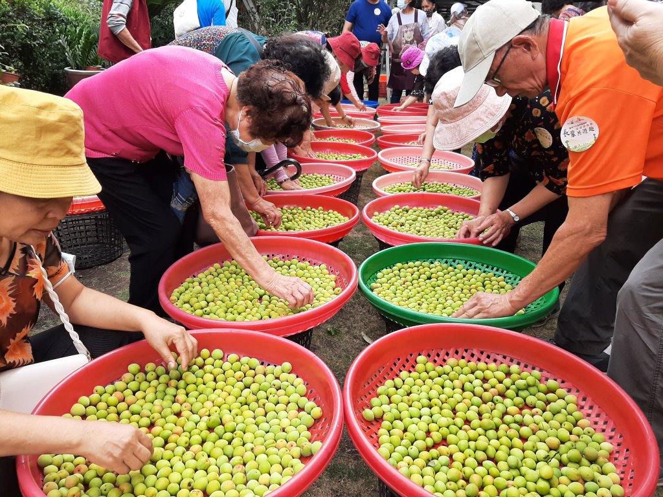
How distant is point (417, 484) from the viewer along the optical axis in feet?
3.99

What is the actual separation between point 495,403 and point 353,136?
3.96 meters

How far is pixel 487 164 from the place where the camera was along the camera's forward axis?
2.79m

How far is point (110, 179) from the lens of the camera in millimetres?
2168

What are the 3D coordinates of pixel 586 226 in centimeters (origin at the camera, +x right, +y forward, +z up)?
(88, 150, 7)

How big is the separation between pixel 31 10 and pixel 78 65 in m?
0.95

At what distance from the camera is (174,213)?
239 cm

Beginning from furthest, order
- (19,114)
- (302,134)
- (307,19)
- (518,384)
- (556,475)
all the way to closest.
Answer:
(307,19)
(302,134)
(518,384)
(556,475)
(19,114)

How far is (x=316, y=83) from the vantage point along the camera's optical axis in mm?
2471

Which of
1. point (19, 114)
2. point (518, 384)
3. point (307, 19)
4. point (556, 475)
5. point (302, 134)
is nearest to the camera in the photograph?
point (19, 114)

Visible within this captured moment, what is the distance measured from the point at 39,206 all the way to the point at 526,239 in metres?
3.91

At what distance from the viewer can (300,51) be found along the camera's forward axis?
238 centimetres

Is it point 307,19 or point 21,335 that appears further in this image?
point 307,19

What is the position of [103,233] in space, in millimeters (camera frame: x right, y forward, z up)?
(-1701, 3250, 109)

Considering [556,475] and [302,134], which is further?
[302,134]

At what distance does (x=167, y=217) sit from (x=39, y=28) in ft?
22.1

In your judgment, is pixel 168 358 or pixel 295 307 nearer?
pixel 168 358

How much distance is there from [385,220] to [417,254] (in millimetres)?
477

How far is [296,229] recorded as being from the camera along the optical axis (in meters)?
2.83

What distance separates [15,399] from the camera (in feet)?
4.68

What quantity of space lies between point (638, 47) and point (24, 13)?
8.63 m

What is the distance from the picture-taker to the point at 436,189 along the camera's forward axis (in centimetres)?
358

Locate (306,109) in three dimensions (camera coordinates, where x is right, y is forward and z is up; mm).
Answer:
(-110, 1926, 615)
